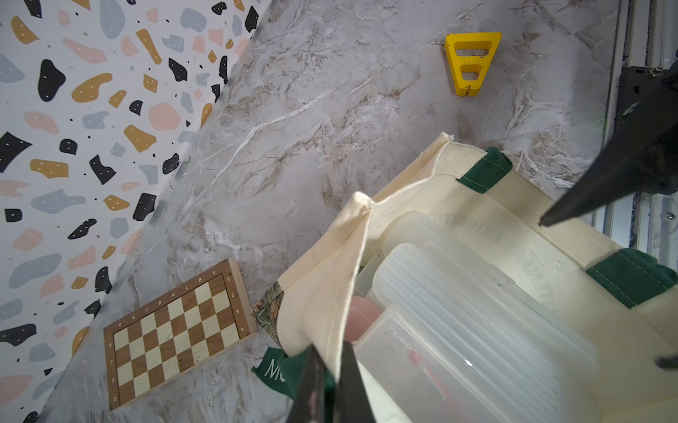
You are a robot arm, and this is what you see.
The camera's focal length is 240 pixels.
Q: Does the spot at (119, 145) lie farther from the camera than the spot at (556, 245)? Return a boolean.
A: True
Q: What's the camera depth reading for the spot at (59, 216)?
A: 37.6 cm.
Q: How far apart, point to point, are the spot at (119, 145) and the spot at (331, 206)?
A: 38.9 cm.
Q: Length of the straight line joining the spot at (59, 216) and the spot at (125, 343)?
A: 21.4 cm.
Q: Looking at this photo, what's the depth of the spot at (238, 93)?
A: 54.3 cm.
Q: Determine whether the spot at (125, 343) is positioned farther from the camera than the spot at (484, 310). Return a boolean.
A: True
Q: Between the spot at (238, 93) and the spot at (556, 245), how far is it?
A: 61.0 cm.
Q: Give the depth of the spot at (331, 206) relative to the camera.
A: 41.9 cm.
